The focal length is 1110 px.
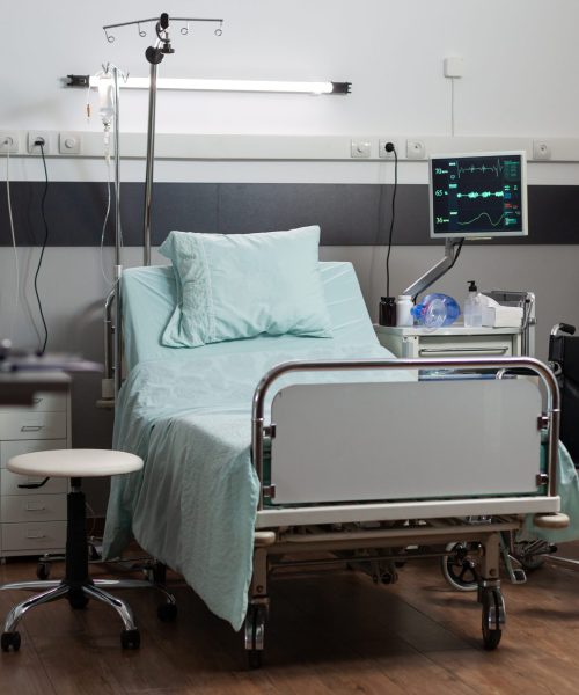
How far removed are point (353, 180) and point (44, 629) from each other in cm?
253

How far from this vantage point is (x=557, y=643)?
3.26m

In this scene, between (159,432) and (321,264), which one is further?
(321,264)

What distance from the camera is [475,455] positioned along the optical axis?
3.06 metres

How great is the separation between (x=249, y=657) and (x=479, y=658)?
0.65m

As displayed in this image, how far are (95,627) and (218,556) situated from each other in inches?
29.2

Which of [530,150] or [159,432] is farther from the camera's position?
[530,150]

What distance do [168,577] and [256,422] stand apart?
1.46 meters

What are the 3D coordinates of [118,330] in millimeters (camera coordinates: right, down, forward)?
(-682, -67, 4430)

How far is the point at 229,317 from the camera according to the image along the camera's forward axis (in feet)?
13.9

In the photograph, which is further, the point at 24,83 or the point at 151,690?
the point at 24,83

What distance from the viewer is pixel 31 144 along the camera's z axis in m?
4.64

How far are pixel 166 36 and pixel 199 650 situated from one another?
94.0 inches

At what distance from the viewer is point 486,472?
3.08 meters

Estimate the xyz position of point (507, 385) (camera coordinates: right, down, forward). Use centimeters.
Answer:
(60, 10, 305)

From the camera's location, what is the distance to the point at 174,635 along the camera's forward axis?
3359 mm

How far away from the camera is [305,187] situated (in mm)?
4984

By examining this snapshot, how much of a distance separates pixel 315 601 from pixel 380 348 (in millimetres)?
1075

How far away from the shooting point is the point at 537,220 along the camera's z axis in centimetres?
527

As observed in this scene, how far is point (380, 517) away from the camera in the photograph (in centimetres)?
297

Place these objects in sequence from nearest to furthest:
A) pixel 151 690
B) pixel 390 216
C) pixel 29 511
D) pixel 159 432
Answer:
1. pixel 151 690
2. pixel 159 432
3. pixel 29 511
4. pixel 390 216

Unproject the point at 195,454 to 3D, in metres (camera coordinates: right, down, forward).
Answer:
(-0.28, 0.31, 3.24)

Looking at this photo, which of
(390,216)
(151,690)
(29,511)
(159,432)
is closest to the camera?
(151,690)
